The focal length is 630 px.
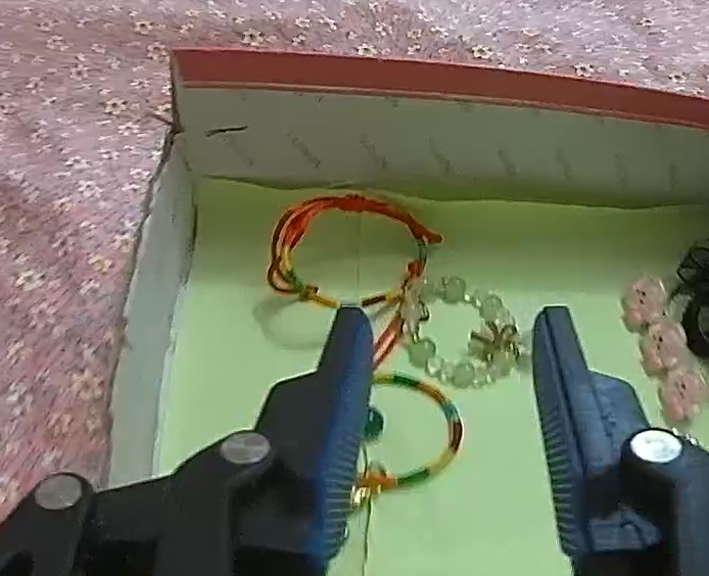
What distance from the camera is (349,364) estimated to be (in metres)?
0.105

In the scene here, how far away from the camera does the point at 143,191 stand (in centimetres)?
27.2

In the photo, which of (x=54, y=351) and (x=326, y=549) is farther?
(x=54, y=351)

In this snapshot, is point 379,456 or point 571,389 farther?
point 379,456

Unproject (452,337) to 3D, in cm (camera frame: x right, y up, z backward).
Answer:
(3.6, -1.9, -23.7)

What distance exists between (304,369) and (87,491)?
149mm

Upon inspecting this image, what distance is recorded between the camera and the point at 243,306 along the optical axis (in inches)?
9.39

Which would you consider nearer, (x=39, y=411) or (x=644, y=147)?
(x=39, y=411)

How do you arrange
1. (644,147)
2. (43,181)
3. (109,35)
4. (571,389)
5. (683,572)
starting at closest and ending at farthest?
(683,572)
(571,389)
(644,147)
(43,181)
(109,35)

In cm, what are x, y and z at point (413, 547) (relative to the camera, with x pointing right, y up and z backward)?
(1.6, -8.3, -18.7)

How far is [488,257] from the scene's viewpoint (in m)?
0.257

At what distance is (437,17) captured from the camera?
371 millimetres

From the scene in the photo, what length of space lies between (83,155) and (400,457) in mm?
198

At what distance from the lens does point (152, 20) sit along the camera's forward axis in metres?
0.346

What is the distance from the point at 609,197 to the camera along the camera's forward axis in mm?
253

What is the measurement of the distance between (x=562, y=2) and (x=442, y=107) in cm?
27.3

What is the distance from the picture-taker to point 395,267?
0.251 metres

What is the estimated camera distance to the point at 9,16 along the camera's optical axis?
1.147ft

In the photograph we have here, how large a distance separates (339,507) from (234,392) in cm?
14.1

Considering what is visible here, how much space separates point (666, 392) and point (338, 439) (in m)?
0.181

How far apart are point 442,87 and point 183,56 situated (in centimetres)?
9.0

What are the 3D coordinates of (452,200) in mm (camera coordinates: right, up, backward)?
(40, 36, -254)

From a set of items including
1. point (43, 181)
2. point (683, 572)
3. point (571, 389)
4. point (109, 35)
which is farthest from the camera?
point (109, 35)
